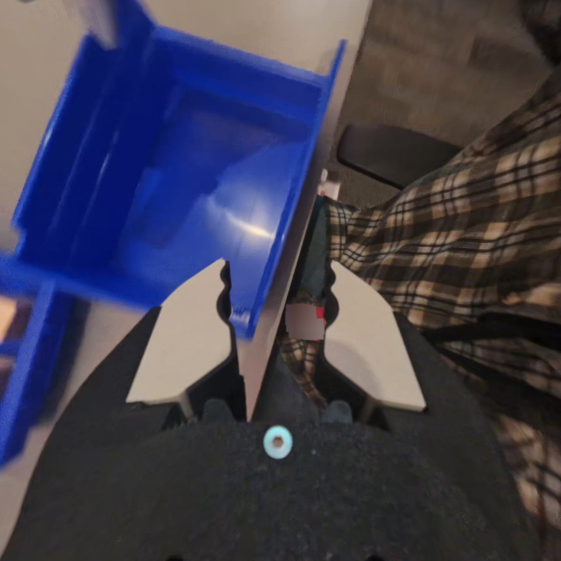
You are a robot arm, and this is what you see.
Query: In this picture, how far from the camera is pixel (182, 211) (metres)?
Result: The z-distance from the camera to pixel (182, 211) is 0.295 m.
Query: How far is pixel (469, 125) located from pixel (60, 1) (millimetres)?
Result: The distance separating pixel (469, 125) and pixel (60, 1) is roughly 1464 mm.
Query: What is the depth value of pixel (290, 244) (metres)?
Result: Seen from the camera, pixel (290, 244) lies at a depth of 0.297 m.
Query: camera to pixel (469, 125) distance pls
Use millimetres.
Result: Along the camera's viewing axis, pixel (469, 125) is 1102 mm out.
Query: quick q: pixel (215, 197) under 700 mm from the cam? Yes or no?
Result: Yes
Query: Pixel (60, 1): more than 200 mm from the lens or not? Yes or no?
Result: Yes
